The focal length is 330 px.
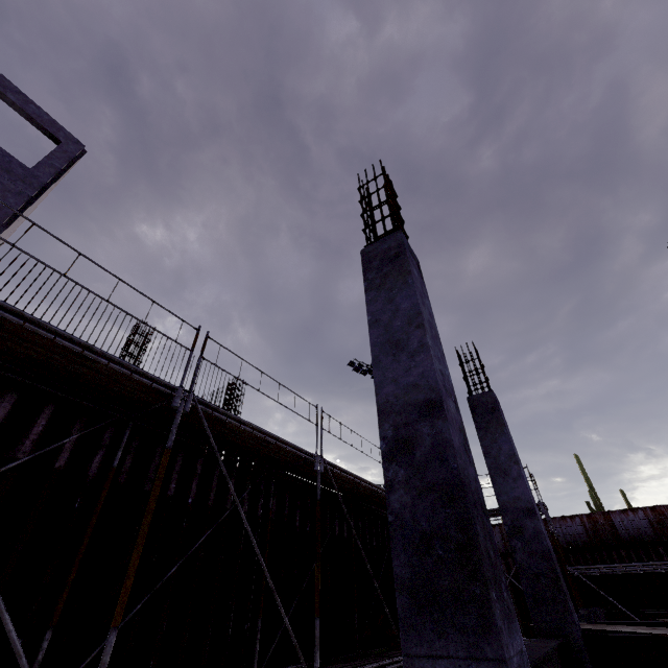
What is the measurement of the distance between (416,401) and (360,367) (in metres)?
20.2

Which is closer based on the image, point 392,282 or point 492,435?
point 392,282

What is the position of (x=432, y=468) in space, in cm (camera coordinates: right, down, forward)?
(74, 101, 252)

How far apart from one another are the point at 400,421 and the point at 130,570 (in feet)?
13.0

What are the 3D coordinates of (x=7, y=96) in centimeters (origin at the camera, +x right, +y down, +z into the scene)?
(-1142, -831, 1170)

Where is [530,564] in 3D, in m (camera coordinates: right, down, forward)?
(3.35, 3.91, 5.68)

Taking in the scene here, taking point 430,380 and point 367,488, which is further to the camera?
point 367,488

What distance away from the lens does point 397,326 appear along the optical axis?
3.47m

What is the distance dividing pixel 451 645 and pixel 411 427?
52.5 inches

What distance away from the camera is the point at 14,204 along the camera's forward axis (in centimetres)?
1063

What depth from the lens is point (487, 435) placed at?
280 inches

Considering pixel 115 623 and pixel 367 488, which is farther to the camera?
pixel 367 488

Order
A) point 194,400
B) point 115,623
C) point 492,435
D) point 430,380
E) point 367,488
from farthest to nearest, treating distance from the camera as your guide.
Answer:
point 367,488 > point 492,435 > point 194,400 > point 115,623 > point 430,380

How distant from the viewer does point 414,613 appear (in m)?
2.11

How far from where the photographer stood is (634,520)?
22719mm

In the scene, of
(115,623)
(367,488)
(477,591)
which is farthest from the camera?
(367,488)

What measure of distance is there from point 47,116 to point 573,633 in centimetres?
2080

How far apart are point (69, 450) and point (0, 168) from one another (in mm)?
10946

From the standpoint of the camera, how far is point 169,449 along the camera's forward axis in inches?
201

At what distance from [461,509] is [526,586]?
5.03 m

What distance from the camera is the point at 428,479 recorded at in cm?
249

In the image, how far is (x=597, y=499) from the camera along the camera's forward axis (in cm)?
3434

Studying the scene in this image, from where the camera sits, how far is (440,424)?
266 centimetres
